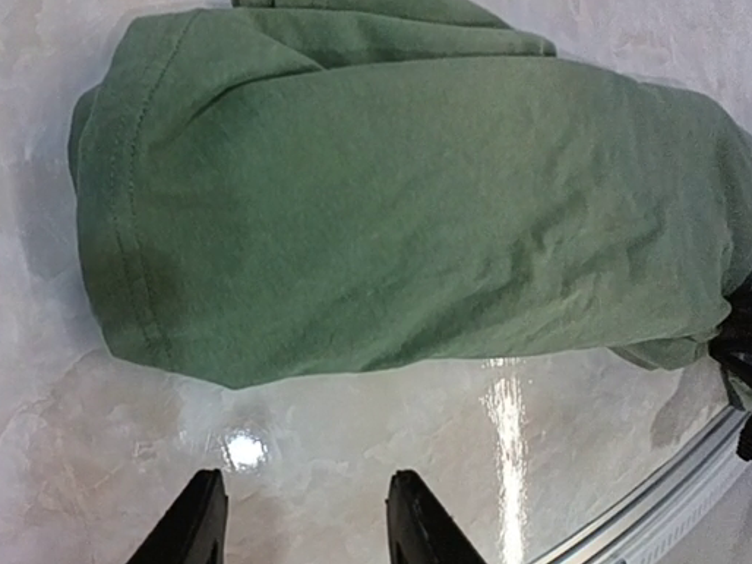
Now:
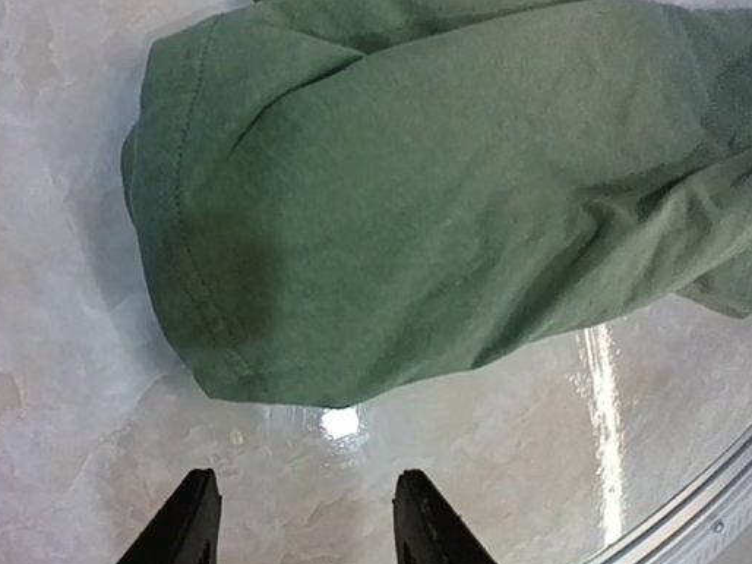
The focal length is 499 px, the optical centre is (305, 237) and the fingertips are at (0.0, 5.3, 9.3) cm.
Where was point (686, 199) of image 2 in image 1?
[603, 255]
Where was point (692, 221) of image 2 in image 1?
[607, 276]
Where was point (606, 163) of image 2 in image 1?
[530, 207]
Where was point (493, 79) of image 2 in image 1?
[439, 110]
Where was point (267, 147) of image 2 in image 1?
[223, 124]
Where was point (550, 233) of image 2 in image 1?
[464, 270]
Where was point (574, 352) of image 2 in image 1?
[487, 376]
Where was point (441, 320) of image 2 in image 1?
[345, 324]
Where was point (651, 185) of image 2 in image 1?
[570, 236]
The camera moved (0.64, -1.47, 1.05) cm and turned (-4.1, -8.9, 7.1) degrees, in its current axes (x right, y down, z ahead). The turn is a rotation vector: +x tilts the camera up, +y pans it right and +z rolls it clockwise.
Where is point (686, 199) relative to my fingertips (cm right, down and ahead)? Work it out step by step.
Match in image 1: (603, 255)
Lens distortion: too large to triangulate
Depth by eye ≈ 20.1 cm
Right of the camera ≈ 19.3 cm
Down from the camera ≈ -1.9 cm
Offset = (right, down, depth) - fingertips = (19.3, -1.9, 20.1) - (0.0, 5.3, 9.3) = (19.3, -7.2, 10.8) cm
Between the fingers? no
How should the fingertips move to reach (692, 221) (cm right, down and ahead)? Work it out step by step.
Match in image 1: (607, 276)
Lens distortion: too large to triangulate
Depth by eye ≈ 20.2 cm
Right of the camera ≈ 19.8 cm
Down from the camera ≈ -0.8 cm
Offset = (right, down, depth) - fingertips = (19.8, -0.8, 20.2) - (0.0, 5.3, 9.3) = (19.8, -6.1, 10.9) cm
Between the fingers? no
